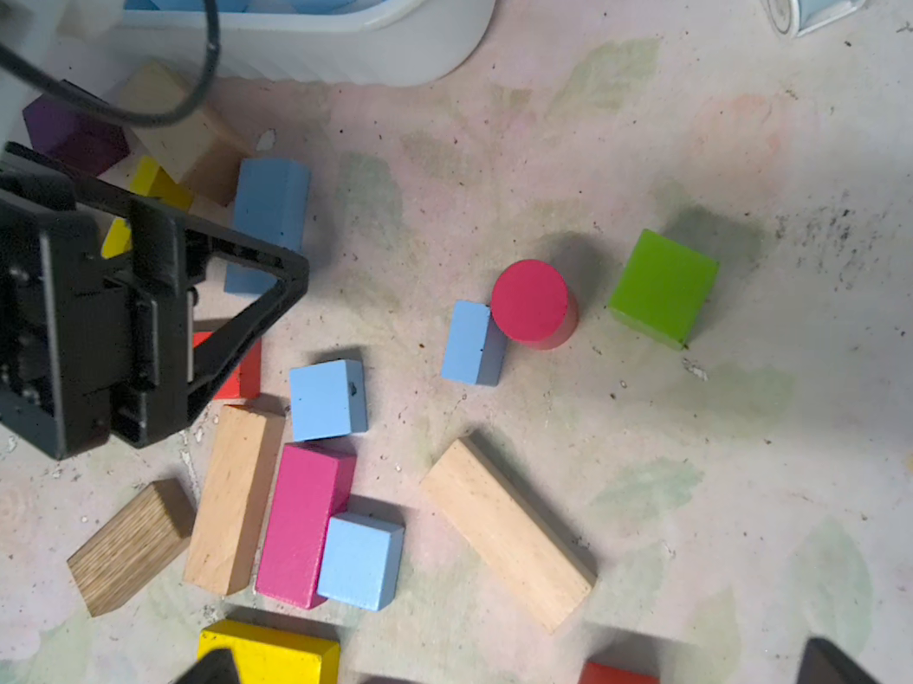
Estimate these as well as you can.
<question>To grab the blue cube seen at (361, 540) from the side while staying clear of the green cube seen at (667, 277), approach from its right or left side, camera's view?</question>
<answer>Left</answer>
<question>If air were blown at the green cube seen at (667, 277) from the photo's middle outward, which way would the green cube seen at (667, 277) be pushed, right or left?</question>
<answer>Right</answer>
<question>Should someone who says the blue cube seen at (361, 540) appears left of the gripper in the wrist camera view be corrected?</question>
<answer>No</answer>
